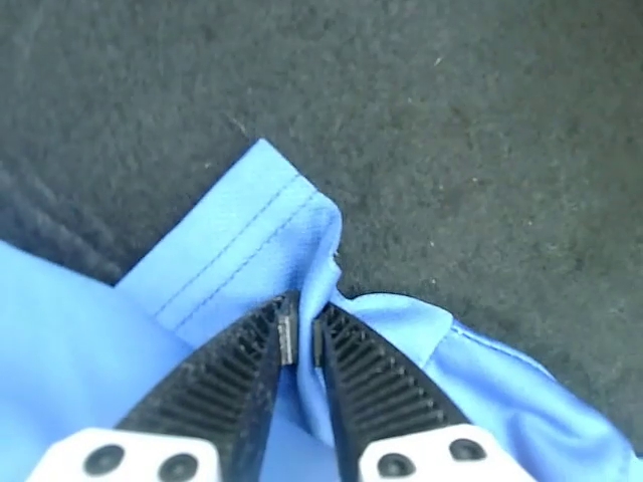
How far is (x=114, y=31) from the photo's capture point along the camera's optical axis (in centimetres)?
15.9

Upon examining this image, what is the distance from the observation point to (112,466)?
2.93 inches

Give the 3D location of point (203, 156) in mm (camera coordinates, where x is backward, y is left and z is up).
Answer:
(-166, 41, 28)

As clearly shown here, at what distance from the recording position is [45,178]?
167 mm

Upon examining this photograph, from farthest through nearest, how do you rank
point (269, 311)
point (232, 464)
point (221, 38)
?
point (221, 38) > point (269, 311) > point (232, 464)

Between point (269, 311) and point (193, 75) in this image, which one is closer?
point (269, 311)

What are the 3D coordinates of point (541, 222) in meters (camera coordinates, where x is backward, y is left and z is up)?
(-0.158, -0.078, 0.004)

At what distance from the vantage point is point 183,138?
0.542ft

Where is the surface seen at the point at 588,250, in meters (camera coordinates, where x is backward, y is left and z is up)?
(-0.159, -0.095, -0.006)

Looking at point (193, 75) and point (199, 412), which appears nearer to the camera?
point (199, 412)

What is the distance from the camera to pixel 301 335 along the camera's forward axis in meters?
0.130

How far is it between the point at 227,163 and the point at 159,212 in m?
0.031

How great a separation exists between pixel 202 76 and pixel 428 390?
0.420 ft

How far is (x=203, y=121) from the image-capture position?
0.164 meters

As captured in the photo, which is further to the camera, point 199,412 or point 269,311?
point 269,311

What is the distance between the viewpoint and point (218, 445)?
8.0cm

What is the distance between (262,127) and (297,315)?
0.234ft

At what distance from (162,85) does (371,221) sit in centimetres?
8.8

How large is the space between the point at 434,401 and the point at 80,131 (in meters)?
0.148

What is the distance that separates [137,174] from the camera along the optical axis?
0.167 m

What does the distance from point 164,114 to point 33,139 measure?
48 mm

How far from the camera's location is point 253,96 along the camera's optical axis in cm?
16.2

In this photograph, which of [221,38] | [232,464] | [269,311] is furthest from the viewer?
[221,38]
